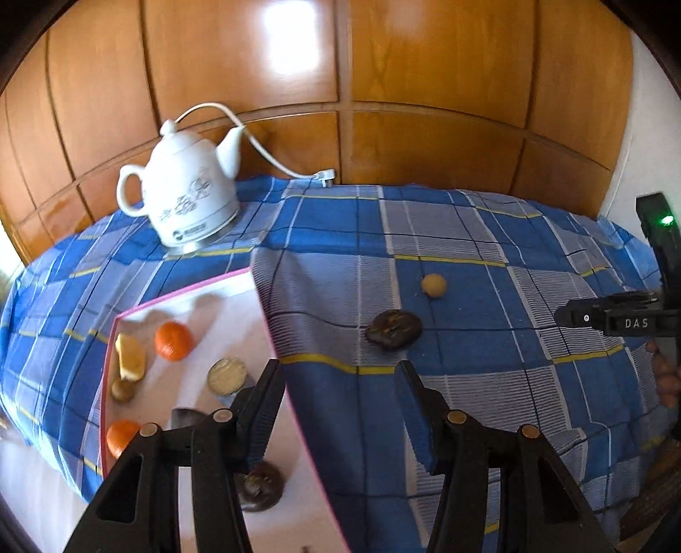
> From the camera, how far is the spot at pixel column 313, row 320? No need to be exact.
Depth: 24 cm.
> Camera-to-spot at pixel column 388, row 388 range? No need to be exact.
21 cm.
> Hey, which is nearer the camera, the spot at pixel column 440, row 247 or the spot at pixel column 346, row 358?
Going with the spot at pixel column 346, row 358.
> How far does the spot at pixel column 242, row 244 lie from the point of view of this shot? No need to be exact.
Estimated at 33 cm.
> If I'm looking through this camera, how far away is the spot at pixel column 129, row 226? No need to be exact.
Depth: 44 cm.
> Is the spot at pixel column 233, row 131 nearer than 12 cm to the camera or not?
No.
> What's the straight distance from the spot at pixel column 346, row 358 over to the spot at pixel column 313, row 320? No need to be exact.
It's about 5 cm.
